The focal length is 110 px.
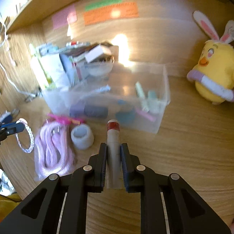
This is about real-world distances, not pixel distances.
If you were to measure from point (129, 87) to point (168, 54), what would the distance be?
0.626 ft

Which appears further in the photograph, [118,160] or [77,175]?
[118,160]

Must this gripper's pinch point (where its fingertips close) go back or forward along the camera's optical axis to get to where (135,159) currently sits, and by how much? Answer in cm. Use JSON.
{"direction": "back", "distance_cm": 3.8}

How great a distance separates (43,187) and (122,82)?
0.307 metres

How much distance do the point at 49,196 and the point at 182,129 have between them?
219mm

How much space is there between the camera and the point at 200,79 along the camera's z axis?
188mm

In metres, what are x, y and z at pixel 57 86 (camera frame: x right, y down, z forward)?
(-0.150, -0.079, 0.245)

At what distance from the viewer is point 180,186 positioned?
5.3 centimetres

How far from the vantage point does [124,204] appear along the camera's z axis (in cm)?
11.2

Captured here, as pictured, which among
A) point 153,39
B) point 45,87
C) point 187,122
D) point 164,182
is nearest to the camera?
point 164,182

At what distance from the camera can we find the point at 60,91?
0.615 feet

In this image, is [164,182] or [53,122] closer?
[164,182]

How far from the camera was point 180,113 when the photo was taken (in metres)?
0.217

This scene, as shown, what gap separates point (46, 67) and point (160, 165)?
0.457 m

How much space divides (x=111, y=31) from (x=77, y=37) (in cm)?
15.4

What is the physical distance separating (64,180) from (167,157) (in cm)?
14.8

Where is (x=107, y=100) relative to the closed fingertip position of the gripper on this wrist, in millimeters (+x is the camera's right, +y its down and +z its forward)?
(-10, -65, 40)

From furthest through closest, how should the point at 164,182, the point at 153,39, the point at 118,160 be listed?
the point at 153,39, the point at 118,160, the point at 164,182

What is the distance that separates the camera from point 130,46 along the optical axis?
33.2cm

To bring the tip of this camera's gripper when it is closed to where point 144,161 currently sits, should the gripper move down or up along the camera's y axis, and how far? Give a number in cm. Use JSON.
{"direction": "down", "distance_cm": 2.8}

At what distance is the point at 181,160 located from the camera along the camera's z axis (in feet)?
0.476

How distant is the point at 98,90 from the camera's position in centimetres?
28.8

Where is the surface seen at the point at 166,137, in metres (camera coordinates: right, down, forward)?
(0.087, 0.035, 0.181)

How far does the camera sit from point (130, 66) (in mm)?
266

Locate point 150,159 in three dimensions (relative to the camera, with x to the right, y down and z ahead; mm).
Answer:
(53, 64, 157)

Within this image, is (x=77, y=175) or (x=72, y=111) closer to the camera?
(x=77, y=175)

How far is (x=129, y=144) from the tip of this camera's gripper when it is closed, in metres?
0.059
